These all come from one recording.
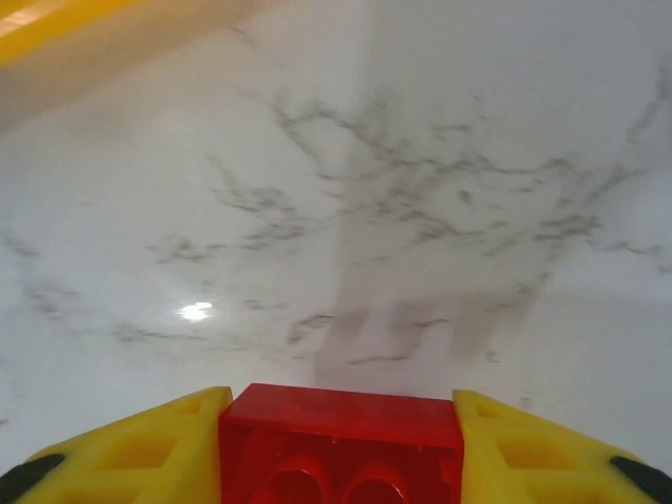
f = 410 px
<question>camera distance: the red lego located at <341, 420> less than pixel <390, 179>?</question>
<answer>yes</answer>
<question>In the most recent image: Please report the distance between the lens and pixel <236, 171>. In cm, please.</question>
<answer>11.7</answer>
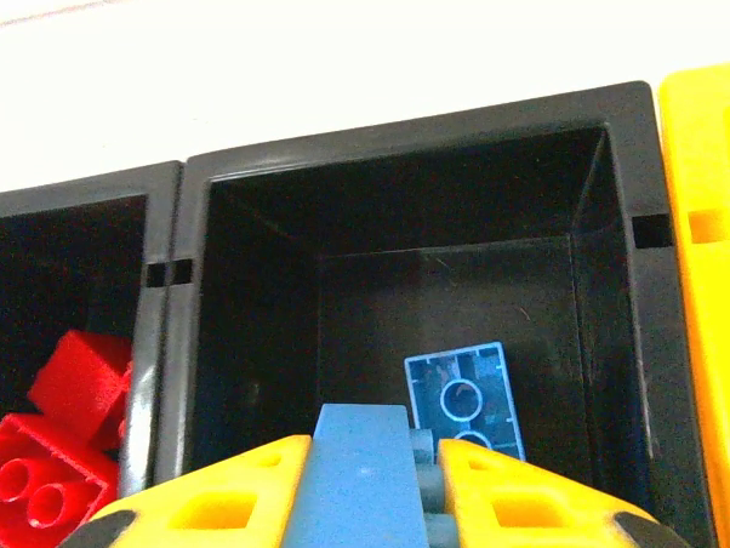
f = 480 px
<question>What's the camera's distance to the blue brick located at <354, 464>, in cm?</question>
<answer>7.9</answer>
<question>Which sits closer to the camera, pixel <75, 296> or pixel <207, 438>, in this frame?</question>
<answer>pixel <207, 438></answer>
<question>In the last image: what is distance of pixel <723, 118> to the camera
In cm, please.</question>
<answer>9.5</answer>
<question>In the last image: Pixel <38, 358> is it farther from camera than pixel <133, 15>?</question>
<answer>no</answer>
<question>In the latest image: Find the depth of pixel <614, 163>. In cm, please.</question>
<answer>10.2</answer>
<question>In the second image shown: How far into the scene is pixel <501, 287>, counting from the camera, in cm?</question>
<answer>17.5</answer>
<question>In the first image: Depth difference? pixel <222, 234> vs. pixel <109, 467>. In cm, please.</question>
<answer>5.7</answer>
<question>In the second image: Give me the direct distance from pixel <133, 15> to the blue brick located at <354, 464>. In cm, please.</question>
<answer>30.1</answer>
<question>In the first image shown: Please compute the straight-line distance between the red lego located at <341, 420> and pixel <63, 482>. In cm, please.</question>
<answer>4.5</answer>
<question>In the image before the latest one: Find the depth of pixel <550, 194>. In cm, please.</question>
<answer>10.1</answer>
